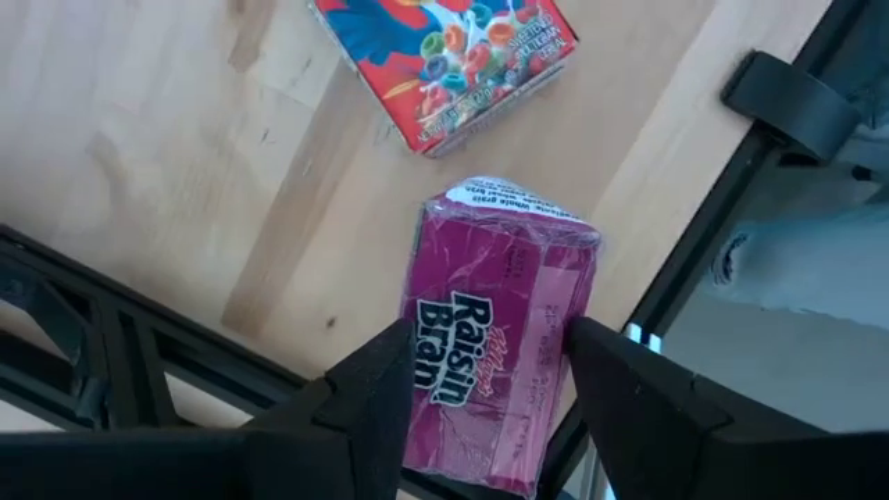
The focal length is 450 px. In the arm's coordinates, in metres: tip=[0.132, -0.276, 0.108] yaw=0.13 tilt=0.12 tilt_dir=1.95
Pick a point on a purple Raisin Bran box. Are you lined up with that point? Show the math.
Purple Raisin Bran box: pixel (503, 264)
Where the gripper would land: (489, 333)
Offset right in the image ≈ 0.003 m
Offset up in the image ≈ 0.019 m
Image right, in the arm's axes = (cos(yaw), sin(yaw)) = (cos(0.13), sin(0.13)) = (0.992, 0.130)
Image up, in the arm's axes = (-sin(yaw), cos(yaw)) = (-0.130, 0.992)
Move = offset right × image right + offset up × image up = 0.003 × (0.992, 0.130) + 0.019 × (-0.130, 0.992) = (0.001, 0.019) m
Target = tip + move = (0.132, -0.276) + (0.001, 0.019) = (0.133, -0.257) m
Length of the move = √(0.001² + 0.019²) = 0.019 m
Lined up (within 0.02 m)? 0.019 < 0.02, so yes
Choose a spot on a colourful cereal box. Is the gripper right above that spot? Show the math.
Colourful cereal box: pixel (445, 57)
Where the gripper would land: (489, 333)
Offset right in the image ≈ -0.013 m
Offset up in the image ≈ 0.076 m
Image right, in the arm's axes = (cos(yaw), sin(yaw)) = (cos(0.13), sin(0.13)) = (0.992, 0.130)
Image up, in the arm's axes = (-sin(yaw), cos(yaw)) = (-0.130, 0.992)
Move = offset right × image right + offset up × image up = -0.013 × (0.992, 0.130) + 0.076 × (-0.130, 0.992) = (-0.023, 0.074) m
Target = tip + move = (0.132, -0.276) + (-0.023, 0.074) = (0.109, -0.202) m
Length of the move = √((-0.023)² + 0.074²) = 0.077 m
Lined up (within 0.02 m)? 0.077 ≥ 0.02, so no
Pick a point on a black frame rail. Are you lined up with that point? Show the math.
Black frame rail: pixel (84, 320)
Where the gripper would land: (489, 333)
Offset right in the image ≈ -0.182 m
Offset up in the image ≈ -0.033 m (measured parallel to the ground, though from here the point appears above the landing spot)
Image right, in the arm's axes = (cos(yaw), sin(yaw)) = (cos(0.13), sin(0.13)) = (0.992, 0.130)
Image up, in the arm's axes = (-sin(yaw), cos(yaw)) = (-0.130, 0.992)
Move = offset right × image right + offset up × image up = -0.182 × (0.992, 0.130) + (-0.033) × (-0.130, 0.992) = (-0.176, -0.056) m
Target = tip + move = (0.132, -0.276) + (-0.176, -0.056) = (-0.044, -0.332) m
Length of the move = √((-0.176)² + (-0.056)²) = 0.185 m
Lined up (within 0.02 m)? 0.185 ≥ 0.02, so no
